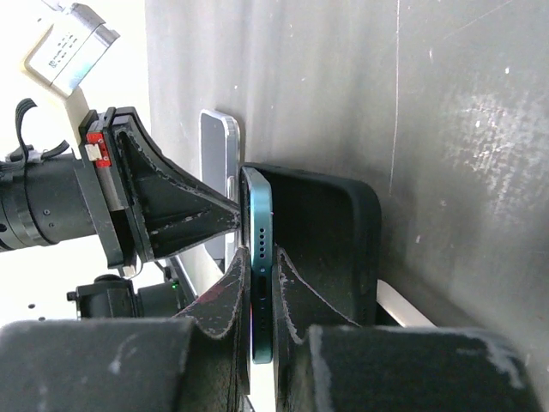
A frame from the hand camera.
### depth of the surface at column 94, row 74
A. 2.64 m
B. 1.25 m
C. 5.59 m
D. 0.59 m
D.

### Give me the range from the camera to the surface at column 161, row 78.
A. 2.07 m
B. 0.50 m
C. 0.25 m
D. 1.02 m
B.

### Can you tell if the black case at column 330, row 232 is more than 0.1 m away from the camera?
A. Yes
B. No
A.

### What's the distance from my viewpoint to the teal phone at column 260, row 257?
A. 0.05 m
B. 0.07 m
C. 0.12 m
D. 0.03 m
C.

